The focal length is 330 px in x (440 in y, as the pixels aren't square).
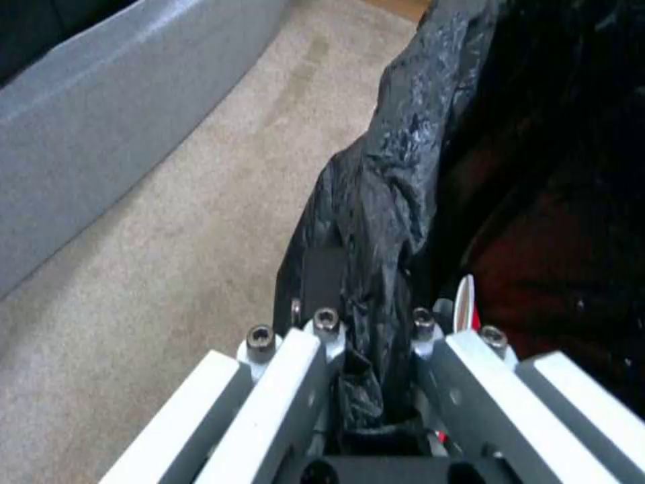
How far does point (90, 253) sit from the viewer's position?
1.558 ft

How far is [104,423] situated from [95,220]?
9.25 inches

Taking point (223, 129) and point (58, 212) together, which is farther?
point (223, 129)

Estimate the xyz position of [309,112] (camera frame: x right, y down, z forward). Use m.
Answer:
(-0.028, -0.199, 0.679)

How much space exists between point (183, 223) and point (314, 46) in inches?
18.37

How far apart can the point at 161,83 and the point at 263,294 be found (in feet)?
0.943

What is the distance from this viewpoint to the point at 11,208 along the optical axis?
1.263 ft

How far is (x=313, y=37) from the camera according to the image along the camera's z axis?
2.627 feet

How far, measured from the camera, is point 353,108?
0.706m

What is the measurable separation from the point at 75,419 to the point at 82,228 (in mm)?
209

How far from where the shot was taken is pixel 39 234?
429 millimetres

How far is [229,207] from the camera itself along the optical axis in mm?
547

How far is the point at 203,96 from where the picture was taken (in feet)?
1.960

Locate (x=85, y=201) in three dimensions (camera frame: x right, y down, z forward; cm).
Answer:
(-34.1, -4.3, 46.7)

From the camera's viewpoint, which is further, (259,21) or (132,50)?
(259,21)

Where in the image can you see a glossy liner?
[404,181]

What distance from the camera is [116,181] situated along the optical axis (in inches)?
19.69

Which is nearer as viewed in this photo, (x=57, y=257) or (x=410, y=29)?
(x=57, y=257)
